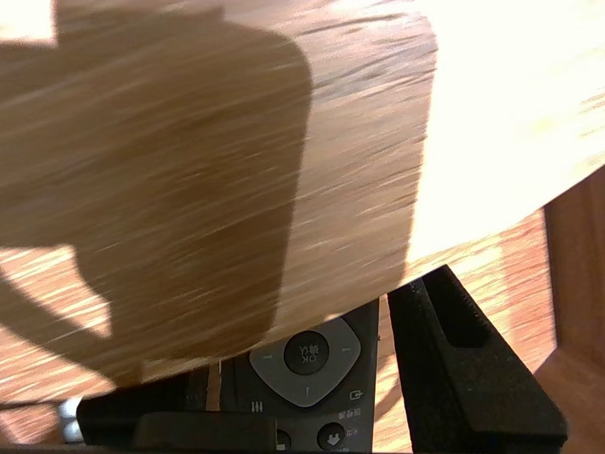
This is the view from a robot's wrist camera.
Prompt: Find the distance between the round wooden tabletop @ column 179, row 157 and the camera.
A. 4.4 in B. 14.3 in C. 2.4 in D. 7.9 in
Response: C.

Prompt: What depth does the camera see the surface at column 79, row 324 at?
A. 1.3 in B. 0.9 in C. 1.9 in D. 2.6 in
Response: D.

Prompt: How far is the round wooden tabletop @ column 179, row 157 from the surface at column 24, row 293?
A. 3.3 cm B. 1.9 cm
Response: A.

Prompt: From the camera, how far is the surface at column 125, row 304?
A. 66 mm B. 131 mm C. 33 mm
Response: A.

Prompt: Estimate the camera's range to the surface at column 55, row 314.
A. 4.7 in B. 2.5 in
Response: B.

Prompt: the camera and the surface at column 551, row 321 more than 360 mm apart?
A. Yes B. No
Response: B.

